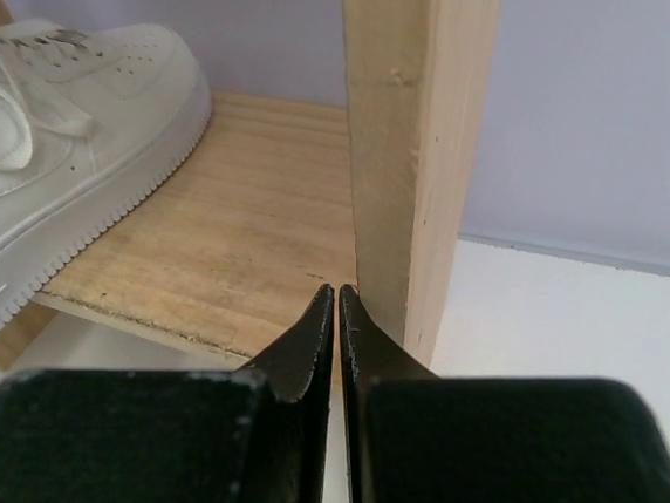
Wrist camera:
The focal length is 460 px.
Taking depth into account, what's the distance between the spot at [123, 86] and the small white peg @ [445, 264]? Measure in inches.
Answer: No small white peg visible.
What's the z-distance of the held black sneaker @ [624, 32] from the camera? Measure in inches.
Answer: Not found.
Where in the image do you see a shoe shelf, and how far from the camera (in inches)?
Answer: [418, 138], 3.8 inches
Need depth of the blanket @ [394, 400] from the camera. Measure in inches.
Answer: Not in frame.
